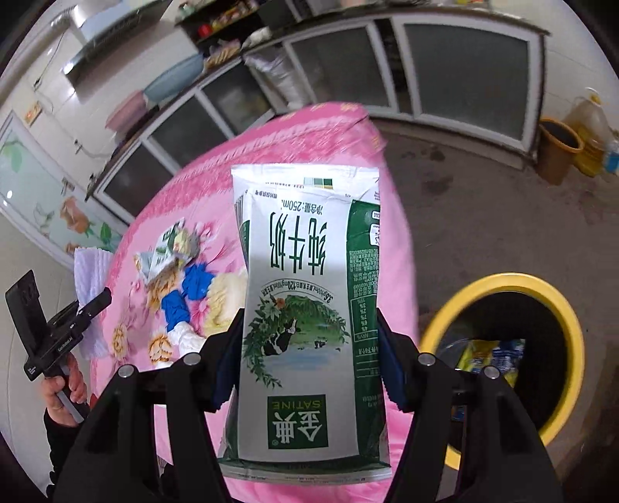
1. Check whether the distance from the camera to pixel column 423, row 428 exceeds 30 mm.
Yes.
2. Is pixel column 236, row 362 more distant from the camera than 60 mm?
Yes.
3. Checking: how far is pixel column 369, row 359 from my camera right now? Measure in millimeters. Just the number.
91
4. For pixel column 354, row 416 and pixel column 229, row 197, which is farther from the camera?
pixel column 229, row 197
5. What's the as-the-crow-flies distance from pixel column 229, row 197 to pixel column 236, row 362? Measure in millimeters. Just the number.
453
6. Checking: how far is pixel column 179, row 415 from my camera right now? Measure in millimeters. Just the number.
47
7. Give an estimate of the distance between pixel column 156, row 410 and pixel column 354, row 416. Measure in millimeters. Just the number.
401
